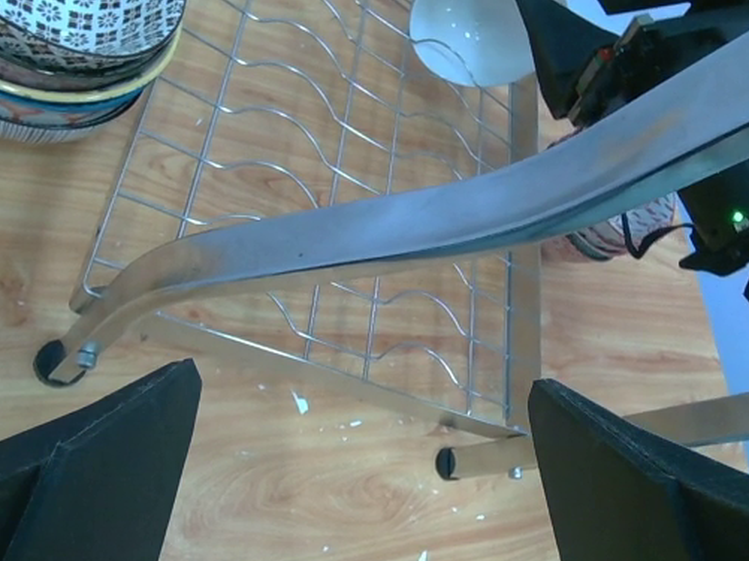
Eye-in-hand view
If you compare the top bowl at (105, 5) and the white bowl at (467, 29), the one nearest the gripper jaws is the top bowl.
